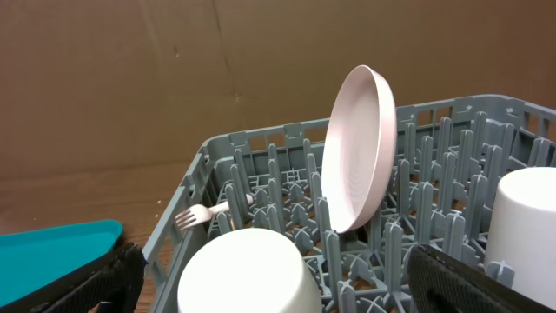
side shift to align with the grey rack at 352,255: right 0.079 metres
the pale plate at 361,133 left/right of gripper: right
forward gripper travel left to the pale plate at 361,133: 0.247 metres
TCP approach distance the grey rack: 0.151 metres
